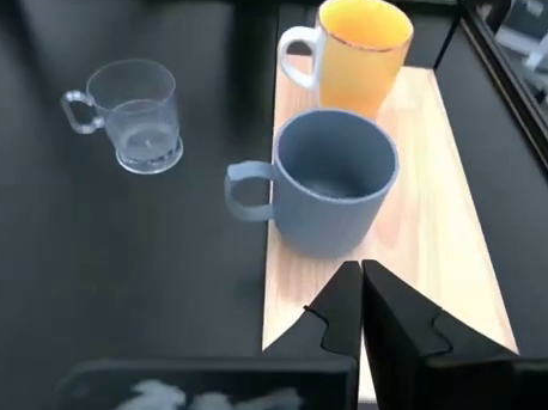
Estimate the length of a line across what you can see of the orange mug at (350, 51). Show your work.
Actual size ≈ 10.1 cm
Opposite edges: (295, 26), (396, 73)
Apparent size = √((396 − 295)² + (73 − 26)²) = 111 px
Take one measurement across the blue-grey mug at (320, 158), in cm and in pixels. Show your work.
Actual size ≈ 10.3 cm
Opposite edges: (280, 231), (346, 112)
Apparent size = √((346 − 280)² + (231 − 112)²) = 136 px
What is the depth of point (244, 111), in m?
0.466
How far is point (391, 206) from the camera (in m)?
0.363
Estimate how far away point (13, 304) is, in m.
0.307
